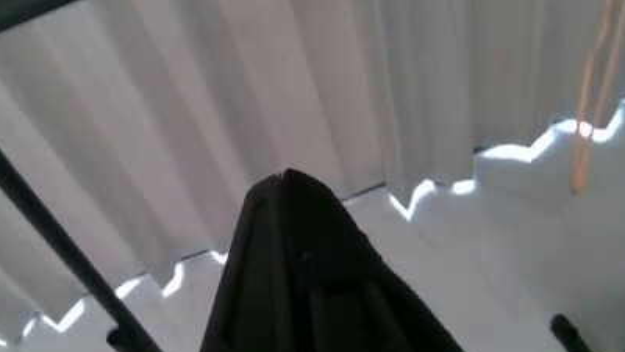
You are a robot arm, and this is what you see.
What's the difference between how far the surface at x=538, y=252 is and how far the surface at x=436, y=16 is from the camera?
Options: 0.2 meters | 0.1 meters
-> 0.2 meters
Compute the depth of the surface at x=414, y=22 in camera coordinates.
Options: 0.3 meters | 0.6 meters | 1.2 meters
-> 1.2 meters
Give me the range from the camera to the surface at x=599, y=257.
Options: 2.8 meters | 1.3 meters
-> 1.3 meters
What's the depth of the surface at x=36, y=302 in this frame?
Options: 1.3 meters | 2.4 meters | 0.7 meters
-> 1.3 meters
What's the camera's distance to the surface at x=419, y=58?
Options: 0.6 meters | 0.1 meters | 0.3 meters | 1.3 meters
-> 1.3 meters
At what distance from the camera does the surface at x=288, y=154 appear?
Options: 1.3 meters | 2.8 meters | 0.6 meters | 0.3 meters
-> 1.3 meters
